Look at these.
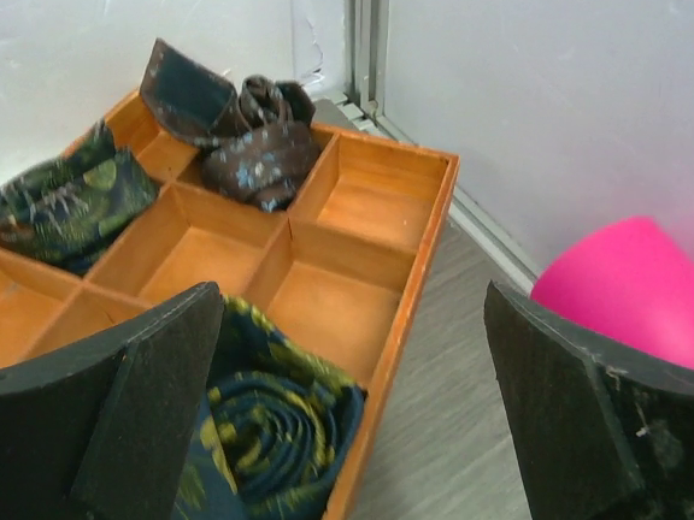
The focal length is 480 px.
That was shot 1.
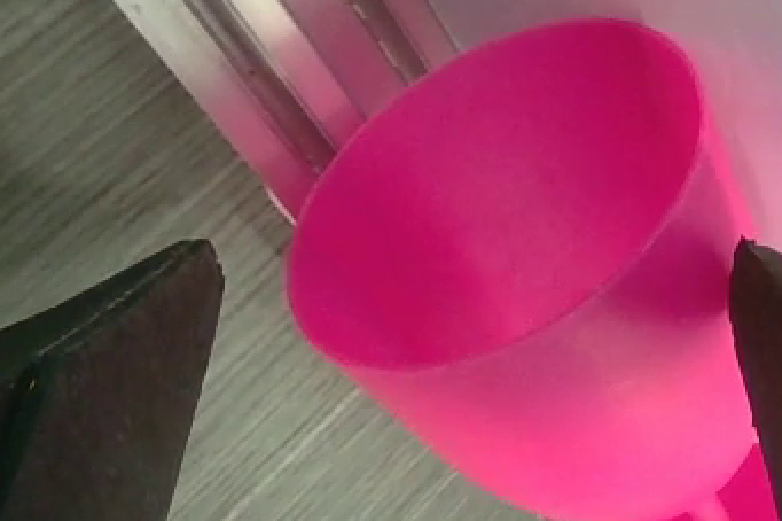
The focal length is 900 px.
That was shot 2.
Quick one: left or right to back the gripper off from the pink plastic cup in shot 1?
Left
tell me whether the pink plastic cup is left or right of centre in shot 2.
Right
